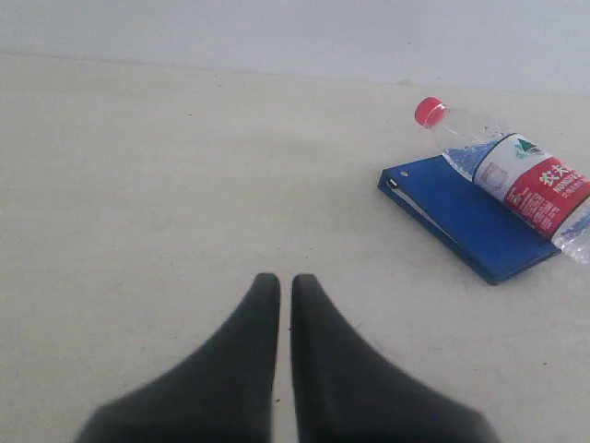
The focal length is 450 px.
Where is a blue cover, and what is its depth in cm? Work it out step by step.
Location: (492, 240)
Edge pixels: (397, 166), (526, 268)
Apparent span = sqrt((526 - 397)^2 + (268 - 166)^2) = 164 px
Real span ≈ 15.3 cm
Depth = focal length * real span / apparent span = 450 * 15.3 / 164 = 42.0 cm
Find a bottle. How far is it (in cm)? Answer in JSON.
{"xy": [544, 191], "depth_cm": 37.1}
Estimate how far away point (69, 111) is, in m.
0.496
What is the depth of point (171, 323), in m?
0.304
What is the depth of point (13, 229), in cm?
34.9
